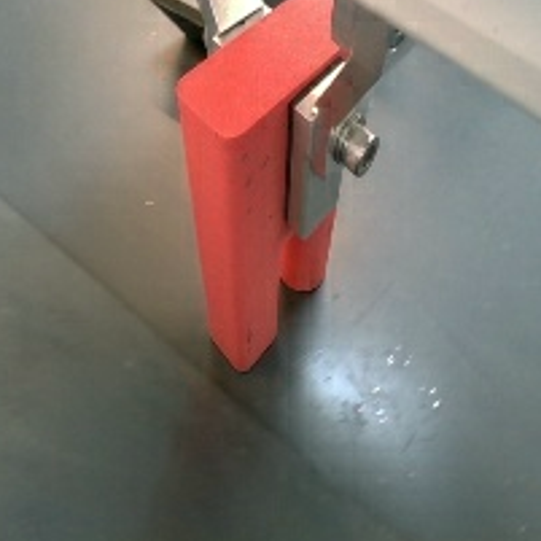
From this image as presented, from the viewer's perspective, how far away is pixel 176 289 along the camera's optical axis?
200 mm

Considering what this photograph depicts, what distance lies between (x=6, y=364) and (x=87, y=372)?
0.94 inches

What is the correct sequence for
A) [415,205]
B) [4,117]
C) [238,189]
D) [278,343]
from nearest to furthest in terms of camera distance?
[238,189] < [278,343] < [415,205] < [4,117]

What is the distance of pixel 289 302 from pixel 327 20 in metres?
0.100

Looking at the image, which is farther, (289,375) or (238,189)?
(289,375)

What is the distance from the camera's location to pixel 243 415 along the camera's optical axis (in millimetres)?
163

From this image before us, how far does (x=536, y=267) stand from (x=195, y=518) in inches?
7.39

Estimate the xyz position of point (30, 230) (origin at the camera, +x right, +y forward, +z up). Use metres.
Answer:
(-0.113, 0.193, 0.014)

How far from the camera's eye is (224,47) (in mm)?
120

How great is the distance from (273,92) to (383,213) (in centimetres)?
12.5

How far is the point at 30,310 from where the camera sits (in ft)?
0.490

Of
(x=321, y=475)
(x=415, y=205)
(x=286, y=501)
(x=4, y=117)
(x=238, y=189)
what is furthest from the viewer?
(x=4, y=117)

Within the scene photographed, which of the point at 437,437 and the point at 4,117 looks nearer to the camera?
the point at 437,437

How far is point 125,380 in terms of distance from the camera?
0.479ft

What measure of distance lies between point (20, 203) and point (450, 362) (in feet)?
0.736

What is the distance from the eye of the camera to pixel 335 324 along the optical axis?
0.195 metres

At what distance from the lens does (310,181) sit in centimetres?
12.9

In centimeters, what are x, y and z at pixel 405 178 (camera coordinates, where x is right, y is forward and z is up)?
(7.5, 23.4, 3.8)

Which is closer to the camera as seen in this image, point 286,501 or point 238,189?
point 238,189

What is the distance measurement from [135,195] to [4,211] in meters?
0.063

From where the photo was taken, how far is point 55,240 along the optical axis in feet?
0.690

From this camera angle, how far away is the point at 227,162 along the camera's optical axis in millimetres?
111

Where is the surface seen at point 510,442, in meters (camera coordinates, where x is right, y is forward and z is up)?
(0.098, 0.174, -0.053)
